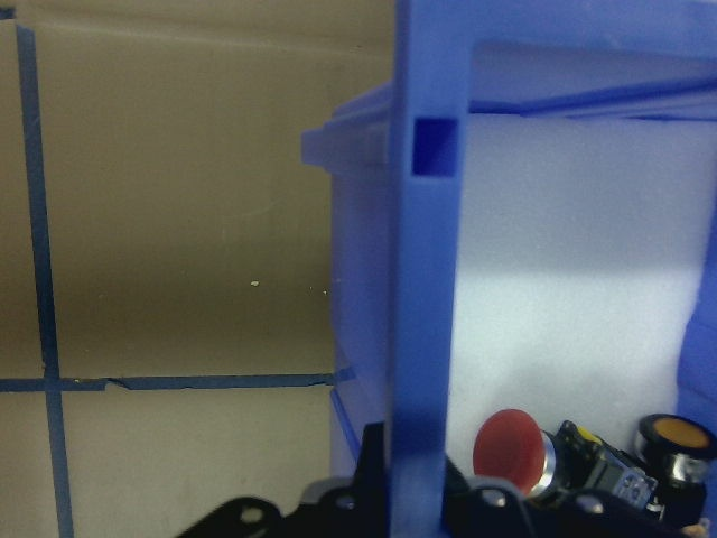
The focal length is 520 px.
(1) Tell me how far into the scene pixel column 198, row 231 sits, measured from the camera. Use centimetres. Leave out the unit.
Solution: 35.0
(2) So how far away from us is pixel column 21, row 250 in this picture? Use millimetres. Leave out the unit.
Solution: 333
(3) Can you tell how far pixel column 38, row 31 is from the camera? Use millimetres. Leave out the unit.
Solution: 307
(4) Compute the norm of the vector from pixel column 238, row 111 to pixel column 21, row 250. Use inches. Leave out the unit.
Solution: 6.5
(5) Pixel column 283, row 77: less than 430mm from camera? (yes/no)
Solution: Yes.
